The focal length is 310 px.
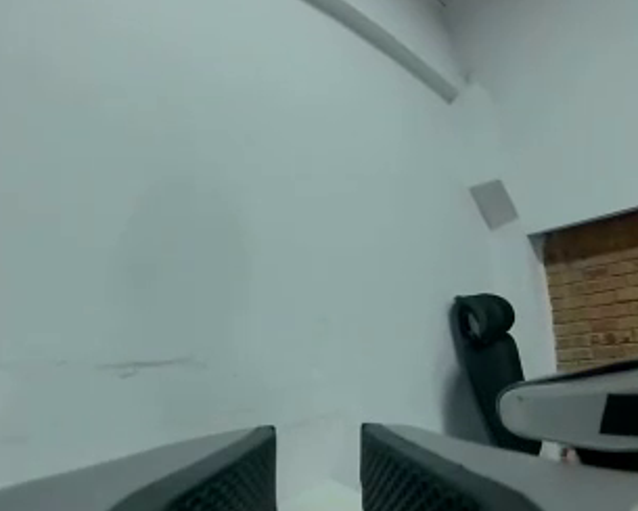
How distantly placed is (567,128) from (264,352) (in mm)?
1534

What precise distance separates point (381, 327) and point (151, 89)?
718mm

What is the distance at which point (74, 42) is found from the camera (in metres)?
0.422

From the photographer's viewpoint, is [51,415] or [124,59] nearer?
[51,415]

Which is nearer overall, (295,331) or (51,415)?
(51,415)

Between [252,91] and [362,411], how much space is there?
76.4 centimetres

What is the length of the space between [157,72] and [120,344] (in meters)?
0.488

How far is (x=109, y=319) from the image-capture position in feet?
1.315

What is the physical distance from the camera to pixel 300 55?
30.84 inches

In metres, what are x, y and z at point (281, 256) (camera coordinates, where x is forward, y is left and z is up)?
(0.617, 0.074, -0.002)

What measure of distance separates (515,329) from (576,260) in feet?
1.514

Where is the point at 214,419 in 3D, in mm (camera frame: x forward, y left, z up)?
(464, 173, -268)

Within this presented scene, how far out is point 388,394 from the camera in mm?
733

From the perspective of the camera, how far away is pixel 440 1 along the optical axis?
163.6cm

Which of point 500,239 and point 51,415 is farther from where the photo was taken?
point 500,239

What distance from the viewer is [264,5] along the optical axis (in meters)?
0.740

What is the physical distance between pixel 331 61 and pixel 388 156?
32.8cm

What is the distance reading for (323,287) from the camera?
669 millimetres

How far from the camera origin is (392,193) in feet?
2.959

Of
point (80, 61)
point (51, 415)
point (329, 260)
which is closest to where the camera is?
point (51, 415)

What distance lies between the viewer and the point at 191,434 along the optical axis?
0.434 meters

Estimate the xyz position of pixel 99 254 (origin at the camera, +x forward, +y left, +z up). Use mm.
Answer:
(410, 321, 6)

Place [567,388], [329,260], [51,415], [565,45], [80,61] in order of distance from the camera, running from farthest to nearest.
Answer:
1. [565,45]
2. [329,260]
3. [80,61]
4. [51,415]
5. [567,388]
